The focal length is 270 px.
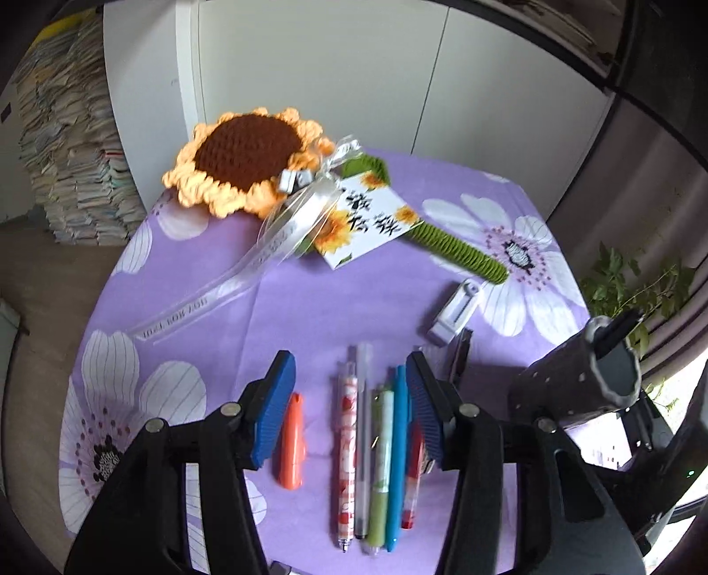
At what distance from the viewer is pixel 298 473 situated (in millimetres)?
140

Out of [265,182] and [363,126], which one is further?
[363,126]

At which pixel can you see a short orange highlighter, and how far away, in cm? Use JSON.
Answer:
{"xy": [291, 447], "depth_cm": 14.8}

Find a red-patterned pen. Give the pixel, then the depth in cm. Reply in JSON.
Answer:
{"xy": [346, 450], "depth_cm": 15.3}

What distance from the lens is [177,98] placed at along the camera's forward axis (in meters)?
0.382

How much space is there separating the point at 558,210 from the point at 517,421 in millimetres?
882

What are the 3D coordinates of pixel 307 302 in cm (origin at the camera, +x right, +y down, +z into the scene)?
(-4.0, 1.1, 22.4)

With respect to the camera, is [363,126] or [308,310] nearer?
[308,310]

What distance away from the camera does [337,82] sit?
0.454 metres

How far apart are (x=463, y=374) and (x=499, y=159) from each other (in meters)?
0.651

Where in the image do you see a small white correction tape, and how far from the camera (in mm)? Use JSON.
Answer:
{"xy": [455, 314], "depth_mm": 222}

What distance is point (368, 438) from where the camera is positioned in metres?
0.163

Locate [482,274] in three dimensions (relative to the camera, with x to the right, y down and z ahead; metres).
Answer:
(0.132, -0.016, 0.262)

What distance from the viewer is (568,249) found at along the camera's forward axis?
0.691m

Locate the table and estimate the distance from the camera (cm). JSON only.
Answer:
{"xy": [309, 309], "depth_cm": 22.0}

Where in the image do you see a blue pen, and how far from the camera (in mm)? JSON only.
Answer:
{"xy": [398, 455], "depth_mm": 156}

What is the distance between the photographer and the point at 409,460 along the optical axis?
0.513 feet

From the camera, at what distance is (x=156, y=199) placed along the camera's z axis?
1.976 ft

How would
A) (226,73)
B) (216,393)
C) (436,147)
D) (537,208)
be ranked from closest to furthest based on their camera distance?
(216,393), (226,73), (436,147), (537,208)

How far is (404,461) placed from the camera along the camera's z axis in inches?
6.07

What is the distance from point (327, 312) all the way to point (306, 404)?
7.7cm

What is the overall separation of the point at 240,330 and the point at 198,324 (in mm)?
39
